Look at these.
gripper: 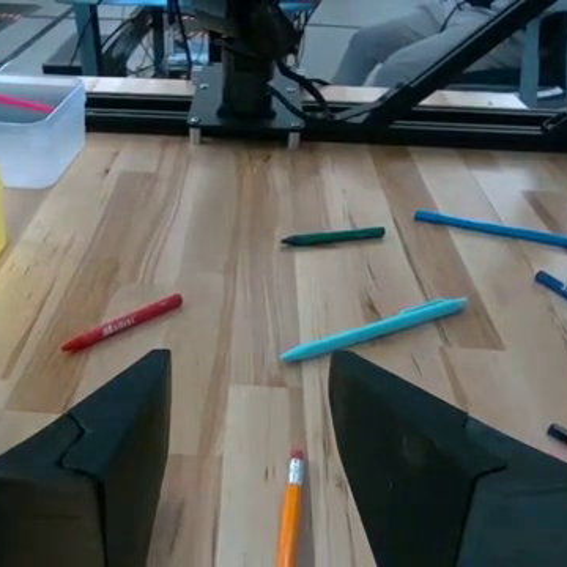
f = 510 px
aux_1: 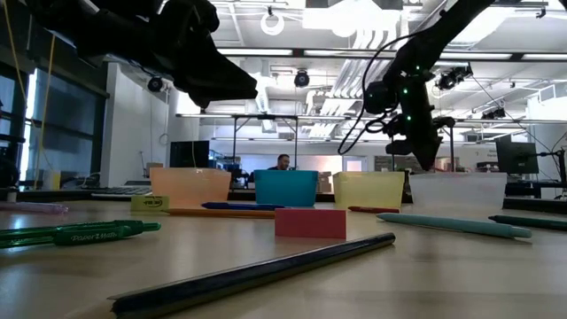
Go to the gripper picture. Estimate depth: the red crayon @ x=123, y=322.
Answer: ~13.3in
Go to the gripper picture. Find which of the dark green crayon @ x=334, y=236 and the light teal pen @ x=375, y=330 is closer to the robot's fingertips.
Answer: the light teal pen
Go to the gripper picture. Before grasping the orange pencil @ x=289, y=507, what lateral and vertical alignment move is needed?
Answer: right by 1.0in and down by 5.0in
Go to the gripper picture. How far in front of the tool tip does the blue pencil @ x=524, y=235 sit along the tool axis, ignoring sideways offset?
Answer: ~12.4in
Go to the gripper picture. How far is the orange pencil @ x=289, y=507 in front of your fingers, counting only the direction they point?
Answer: ~3.8in
